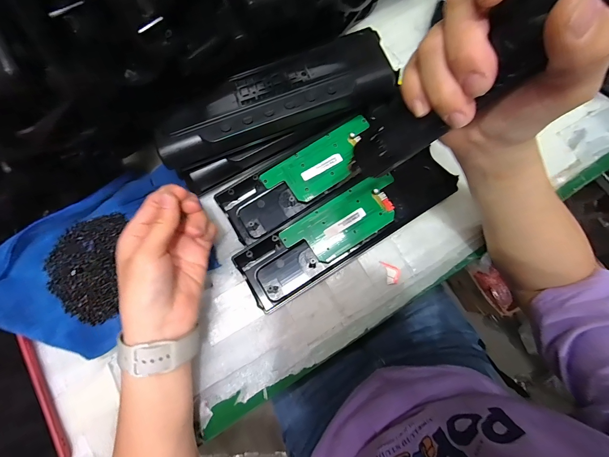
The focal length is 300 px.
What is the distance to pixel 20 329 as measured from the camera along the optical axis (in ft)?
0.964

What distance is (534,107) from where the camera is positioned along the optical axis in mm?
154

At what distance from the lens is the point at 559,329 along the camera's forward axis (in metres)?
0.269

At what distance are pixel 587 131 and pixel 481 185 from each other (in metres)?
0.240

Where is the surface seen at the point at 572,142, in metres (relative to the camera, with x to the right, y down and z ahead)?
(0.308, -0.099, 0.348)

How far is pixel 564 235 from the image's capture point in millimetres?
272

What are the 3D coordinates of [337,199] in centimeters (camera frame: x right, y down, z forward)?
(3.6, -3.2, 33.1)

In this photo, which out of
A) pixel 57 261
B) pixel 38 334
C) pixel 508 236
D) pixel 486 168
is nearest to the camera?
pixel 486 168

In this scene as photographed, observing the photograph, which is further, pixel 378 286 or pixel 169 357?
pixel 378 286

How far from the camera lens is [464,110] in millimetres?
158

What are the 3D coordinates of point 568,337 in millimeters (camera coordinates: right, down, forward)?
(227, 93, 260)

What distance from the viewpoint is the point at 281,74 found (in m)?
0.302

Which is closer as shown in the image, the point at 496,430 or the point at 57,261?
the point at 496,430

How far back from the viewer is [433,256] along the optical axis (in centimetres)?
32.9

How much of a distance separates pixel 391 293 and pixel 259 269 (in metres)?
0.142

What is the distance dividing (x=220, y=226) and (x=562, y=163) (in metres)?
0.391

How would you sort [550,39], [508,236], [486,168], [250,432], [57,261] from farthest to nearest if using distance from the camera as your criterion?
[250,432]
[57,261]
[508,236]
[486,168]
[550,39]

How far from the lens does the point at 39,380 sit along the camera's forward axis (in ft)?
0.968

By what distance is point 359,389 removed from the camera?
444 mm

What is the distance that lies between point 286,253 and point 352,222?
0.257 ft

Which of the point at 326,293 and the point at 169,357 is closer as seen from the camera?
the point at 169,357

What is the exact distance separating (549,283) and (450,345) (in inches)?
8.82

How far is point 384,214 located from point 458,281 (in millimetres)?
794
